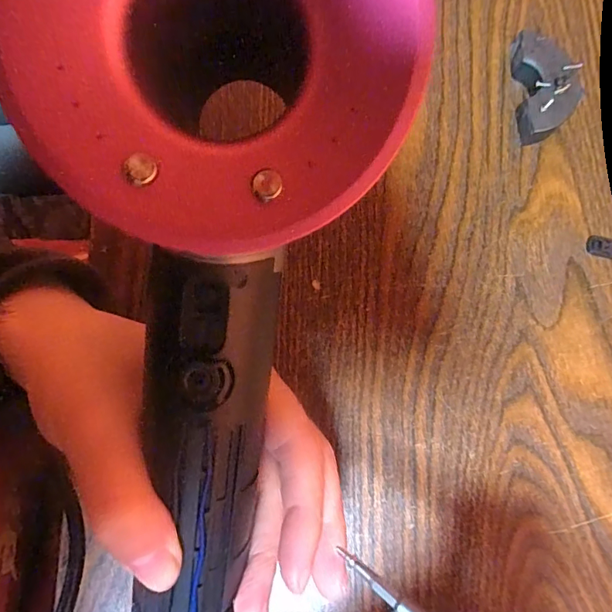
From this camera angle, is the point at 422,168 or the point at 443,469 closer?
the point at 443,469

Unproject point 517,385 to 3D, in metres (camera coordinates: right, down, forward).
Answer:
(0.101, 0.038, 0.213)

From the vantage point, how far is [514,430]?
20.8 cm

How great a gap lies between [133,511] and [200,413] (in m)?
0.03

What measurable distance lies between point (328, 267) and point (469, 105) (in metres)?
0.12

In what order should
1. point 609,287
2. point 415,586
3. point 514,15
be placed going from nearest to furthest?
point 415,586 < point 609,287 < point 514,15

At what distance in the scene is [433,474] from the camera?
0.667 ft

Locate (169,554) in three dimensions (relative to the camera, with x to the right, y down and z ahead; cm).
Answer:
(-3.6, 6.6, 11.7)

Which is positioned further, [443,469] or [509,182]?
[509,182]

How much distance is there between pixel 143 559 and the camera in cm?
11.4

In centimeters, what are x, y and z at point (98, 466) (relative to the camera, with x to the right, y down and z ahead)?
(-5.4, 4.2, 11.5)

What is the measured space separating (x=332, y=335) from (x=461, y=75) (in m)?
0.16

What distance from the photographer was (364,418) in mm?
208

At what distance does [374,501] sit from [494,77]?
23.1 centimetres

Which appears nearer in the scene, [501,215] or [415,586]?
[415,586]

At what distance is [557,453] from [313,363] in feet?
0.40

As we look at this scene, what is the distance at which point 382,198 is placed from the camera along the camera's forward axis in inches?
9.08

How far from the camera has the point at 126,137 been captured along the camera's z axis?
3.23 inches

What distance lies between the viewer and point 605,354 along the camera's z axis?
217 mm

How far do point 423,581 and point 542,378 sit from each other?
108 mm

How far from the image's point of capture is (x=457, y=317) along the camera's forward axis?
0.22 metres

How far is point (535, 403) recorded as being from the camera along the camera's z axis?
0.693ft

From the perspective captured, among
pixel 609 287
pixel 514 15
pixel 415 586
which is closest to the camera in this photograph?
pixel 415 586
